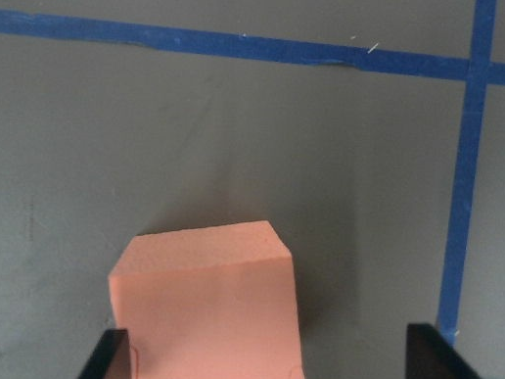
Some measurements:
Operator: does the gripper need to shift right to line up with the orange block @ (204, 299)
Format: JSON
Robot: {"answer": false}
Operator: Am I supposed to move up or down in my camera frame to point at the orange block @ (204, 299)? Format: JSON
Robot: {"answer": "up"}
